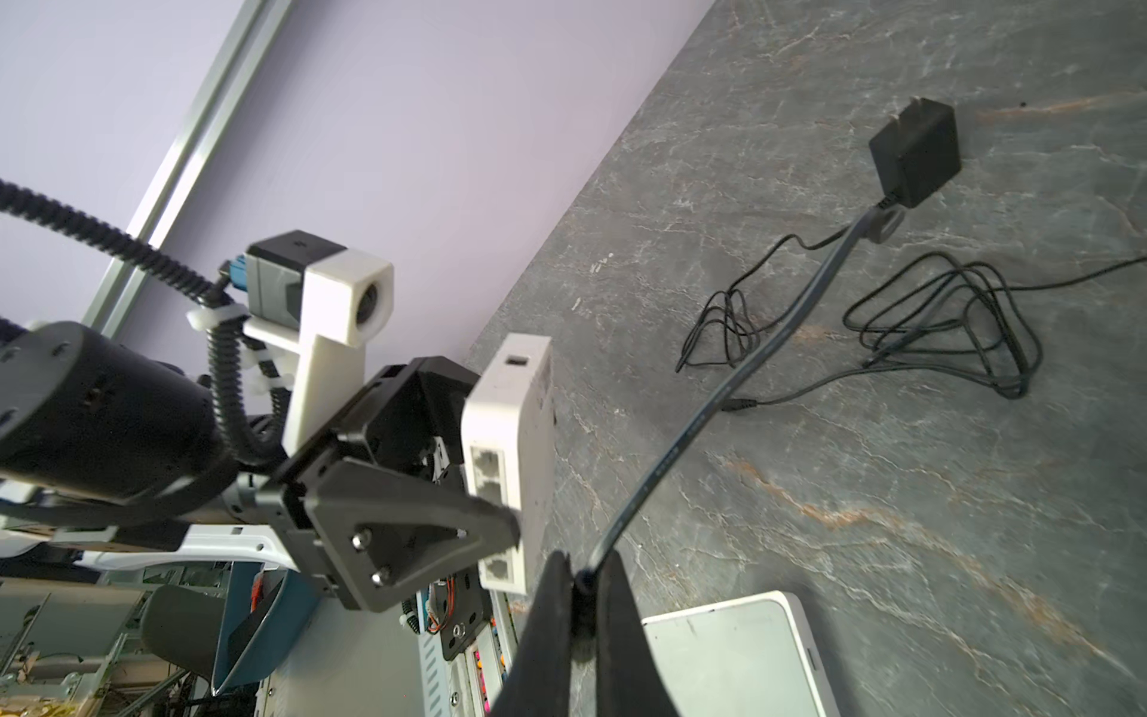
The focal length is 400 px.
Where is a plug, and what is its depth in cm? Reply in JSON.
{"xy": [914, 147], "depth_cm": 23.9}
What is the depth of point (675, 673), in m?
0.26
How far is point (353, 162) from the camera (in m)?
0.52
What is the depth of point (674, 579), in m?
0.28
